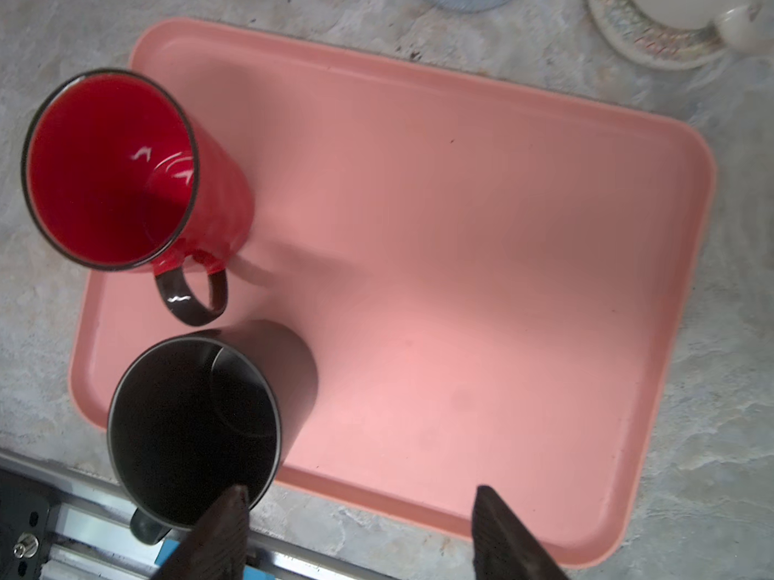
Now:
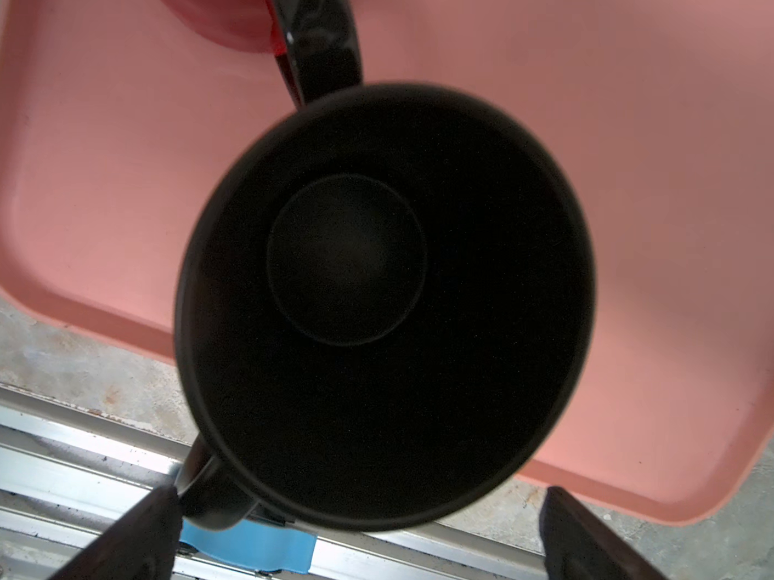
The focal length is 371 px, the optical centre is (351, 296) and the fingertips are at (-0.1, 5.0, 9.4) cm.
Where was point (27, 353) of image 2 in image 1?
[97, 452]
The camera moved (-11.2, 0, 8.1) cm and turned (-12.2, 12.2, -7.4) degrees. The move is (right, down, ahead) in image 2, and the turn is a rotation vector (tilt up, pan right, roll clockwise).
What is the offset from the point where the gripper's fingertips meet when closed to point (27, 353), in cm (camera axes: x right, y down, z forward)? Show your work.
Same point in image 1: (97, 452)
Lens distortion: small
Without the rotation = (97, 452) rotated by (12.2, -12.2, 7.4) degrees = (-36, 344)
Parallax in x = -36 − 27 = -63 px
Pixels from centre = -36 − 351 = -387 px
Depth = (focal length × move right − pixels from centre × move ahead) ÷ parallax = (371 × (-11.2) − (-387) × 8.1) ÷ (-63) = (-4155.2 − (-3134.7)) ÷ (-63) = -1020.5 ÷ (-63) = 16.2 cm
Right of the camera ≈ -14.1 cm
Down from the camera ≈ 2.3 cm
Offset = (right, down, depth) − fingertips = (-14.1, 2.3, 16.2) − (-0.1, 5.0, 9.4) = (-14.0, -2.7, 6.8) cm
Would the fingertips close on that exact spot? no
